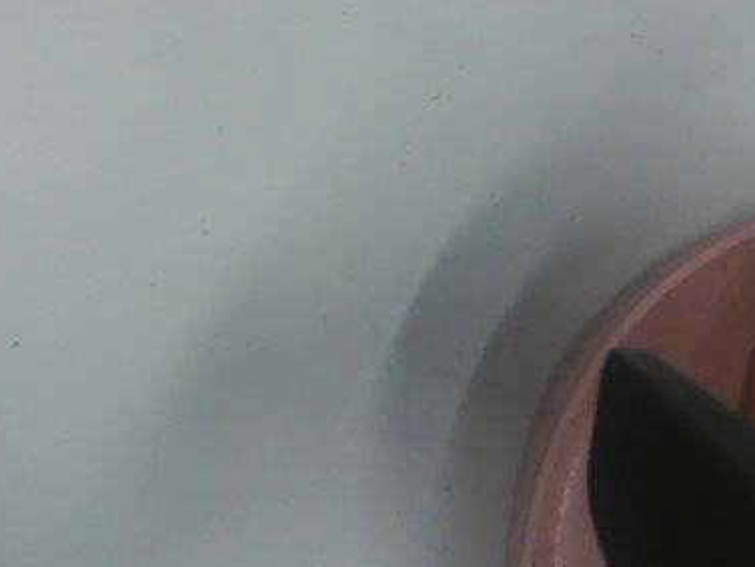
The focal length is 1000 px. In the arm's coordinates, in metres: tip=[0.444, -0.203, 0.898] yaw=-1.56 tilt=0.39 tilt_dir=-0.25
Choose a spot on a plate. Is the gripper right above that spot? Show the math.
Plate: at (685, 329)
Going straight down, the gripper lands at: (224, 275)
Gap right in the image ~ 0.119 m
Gap up in the image ~ -0.013 m
Image right, in the arm's axes = (cos(yaw), sin(yaw)) = (cos(-1.56), sin(-1.56)) = (0.011, -1.000)
Image up, in the arm's axes = (-sin(yaw), cos(yaw)) = (1.000, 0.011)
Move = gap right * image right + gap up * image up = 0.119 * (0.011, -1.000) + (-0.013) * (1.000, 0.011) = (-0.012, -0.119) m
Goal = tip + move = (0.444, -0.203) + (-0.012, -0.119) = (0.432, -0.322) m
Distance to move = sqrt((-0.012)**2 + (-0.119)**2) = 0.120 m
Lined up (within 0.02 m)? 0.120 >= 0.02, so no
